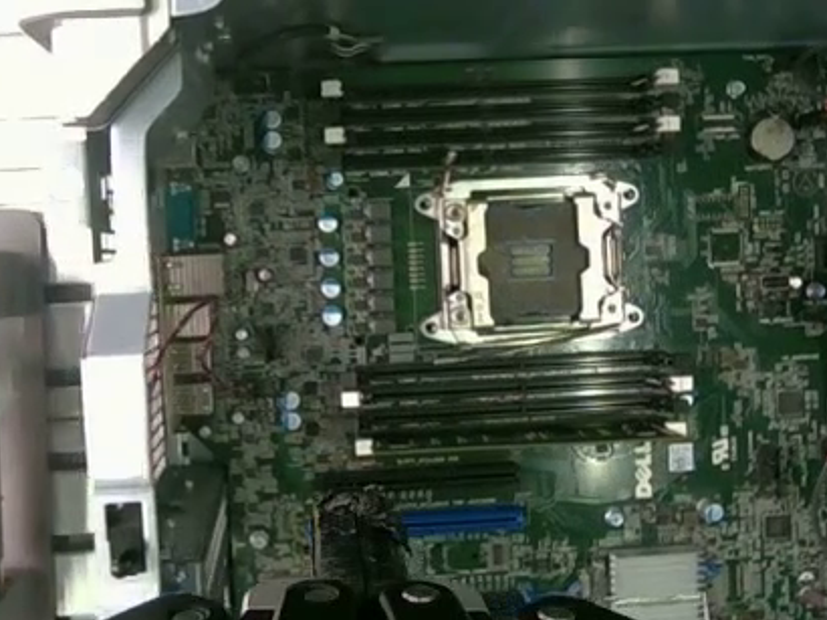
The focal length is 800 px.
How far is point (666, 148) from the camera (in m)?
0.360
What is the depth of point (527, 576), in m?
0.367
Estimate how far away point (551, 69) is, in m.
0.356
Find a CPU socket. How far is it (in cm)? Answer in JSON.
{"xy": [529, 245], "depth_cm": 35.8}
